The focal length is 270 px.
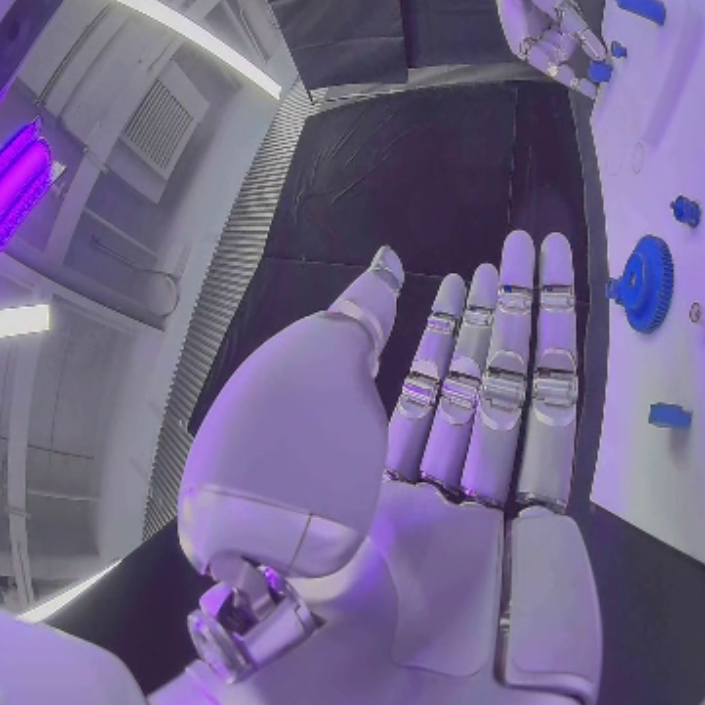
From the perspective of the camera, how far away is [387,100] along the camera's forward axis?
1022 millimetres

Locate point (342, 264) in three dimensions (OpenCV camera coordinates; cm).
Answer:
(-3.7, -25.6, 93.6)

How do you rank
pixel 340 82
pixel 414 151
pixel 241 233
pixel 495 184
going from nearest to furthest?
pixel 495 184 → pixel 414 151 → pixel 340 82 → pixel 241 233

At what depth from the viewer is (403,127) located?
93.9cm

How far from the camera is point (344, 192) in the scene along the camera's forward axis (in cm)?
100.6

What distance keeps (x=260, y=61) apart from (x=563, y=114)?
265.1cm

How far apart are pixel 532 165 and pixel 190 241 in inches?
82.06

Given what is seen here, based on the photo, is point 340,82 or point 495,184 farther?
point 340,82

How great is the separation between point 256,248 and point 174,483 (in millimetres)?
1147

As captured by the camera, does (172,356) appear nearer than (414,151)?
No

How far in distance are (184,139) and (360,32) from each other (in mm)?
1675

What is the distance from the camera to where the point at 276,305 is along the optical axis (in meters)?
1.058

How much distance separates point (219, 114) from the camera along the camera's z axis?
5.902ft

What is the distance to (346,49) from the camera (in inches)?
37.89

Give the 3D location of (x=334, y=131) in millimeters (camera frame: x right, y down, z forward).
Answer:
(-95, -873, 1125)

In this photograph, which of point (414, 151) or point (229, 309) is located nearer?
point (414, 151)

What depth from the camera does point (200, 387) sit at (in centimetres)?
128.5

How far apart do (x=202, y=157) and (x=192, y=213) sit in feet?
1.417

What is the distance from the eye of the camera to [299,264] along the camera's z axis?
1040 mm

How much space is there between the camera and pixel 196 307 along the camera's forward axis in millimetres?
1501

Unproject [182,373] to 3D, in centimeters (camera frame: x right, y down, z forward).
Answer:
(-103.9, 11.9, 143.2)

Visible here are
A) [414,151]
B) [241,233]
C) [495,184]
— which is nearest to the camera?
[495,184]

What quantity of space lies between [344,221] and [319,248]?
133mm
